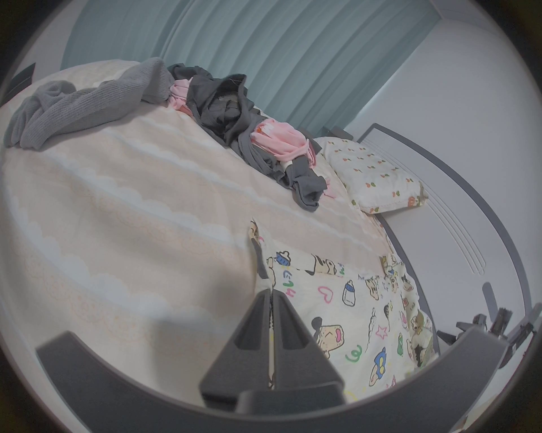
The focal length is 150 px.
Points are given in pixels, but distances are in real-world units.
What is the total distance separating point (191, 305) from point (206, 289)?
0.015 m

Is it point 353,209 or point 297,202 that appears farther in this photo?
point 353,209

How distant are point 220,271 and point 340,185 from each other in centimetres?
55.9

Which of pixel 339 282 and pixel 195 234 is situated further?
pixel 339 282

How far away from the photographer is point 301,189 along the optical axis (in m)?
0.238

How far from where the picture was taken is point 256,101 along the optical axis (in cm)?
100.3

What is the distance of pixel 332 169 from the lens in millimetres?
657

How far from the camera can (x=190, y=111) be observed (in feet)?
0.794

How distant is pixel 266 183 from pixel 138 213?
0.573 ft

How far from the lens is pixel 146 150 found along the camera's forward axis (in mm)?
136

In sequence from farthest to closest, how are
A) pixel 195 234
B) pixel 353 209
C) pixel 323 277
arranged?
pixel 353 209 → pixel 323 277 → pixel 195 234

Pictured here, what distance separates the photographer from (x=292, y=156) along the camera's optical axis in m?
0.237

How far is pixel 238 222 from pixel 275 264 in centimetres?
5.6

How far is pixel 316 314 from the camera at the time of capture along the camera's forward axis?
11.3cm

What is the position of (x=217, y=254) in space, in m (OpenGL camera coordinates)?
(-0.043, -0.031, -0.114)

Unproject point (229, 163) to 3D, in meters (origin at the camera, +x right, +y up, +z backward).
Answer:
(-0.061, 0.080, -0.209)

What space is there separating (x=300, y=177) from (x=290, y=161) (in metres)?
0.034

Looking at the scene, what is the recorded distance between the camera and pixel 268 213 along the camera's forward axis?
188mm

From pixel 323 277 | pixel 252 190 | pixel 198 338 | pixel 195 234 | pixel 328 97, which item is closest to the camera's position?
pixel 198 338

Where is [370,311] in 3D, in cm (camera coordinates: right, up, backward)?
(13.8, -13.1, -15.4)

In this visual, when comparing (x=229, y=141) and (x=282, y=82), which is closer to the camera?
(x=229, y=141)

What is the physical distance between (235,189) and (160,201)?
90 mm

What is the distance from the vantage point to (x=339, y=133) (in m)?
1.099
